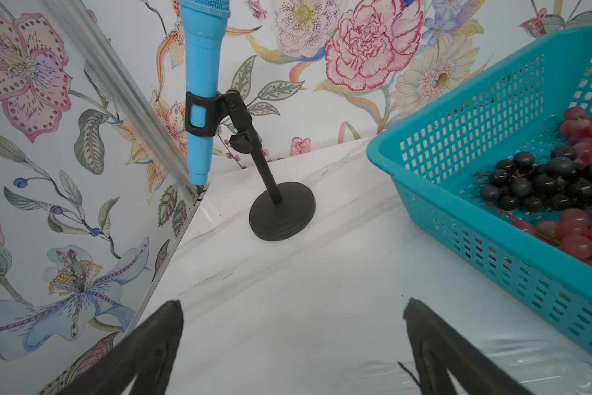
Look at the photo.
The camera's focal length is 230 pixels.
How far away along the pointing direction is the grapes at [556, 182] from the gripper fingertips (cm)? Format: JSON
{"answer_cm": 14.0}
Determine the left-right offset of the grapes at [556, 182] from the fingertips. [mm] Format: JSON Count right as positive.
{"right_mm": 258}
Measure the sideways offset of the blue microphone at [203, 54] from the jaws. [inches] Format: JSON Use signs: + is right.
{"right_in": -3.6}
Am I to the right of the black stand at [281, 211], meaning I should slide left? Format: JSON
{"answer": true}
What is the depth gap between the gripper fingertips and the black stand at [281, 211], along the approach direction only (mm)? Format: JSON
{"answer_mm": 232}
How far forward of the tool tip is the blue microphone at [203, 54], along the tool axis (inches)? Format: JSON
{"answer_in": 8.0}
